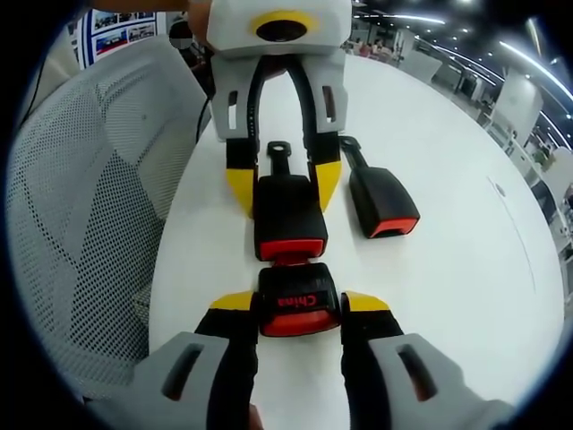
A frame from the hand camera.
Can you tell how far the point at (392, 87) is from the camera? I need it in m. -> 0.434 m.
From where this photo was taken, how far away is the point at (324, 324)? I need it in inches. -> 4.0 in.
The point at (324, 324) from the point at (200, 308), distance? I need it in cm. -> 9.0 cm.
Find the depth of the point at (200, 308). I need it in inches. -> 4.7 in.
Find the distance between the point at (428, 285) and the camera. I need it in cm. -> 14.0 cm.
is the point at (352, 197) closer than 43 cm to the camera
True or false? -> True.
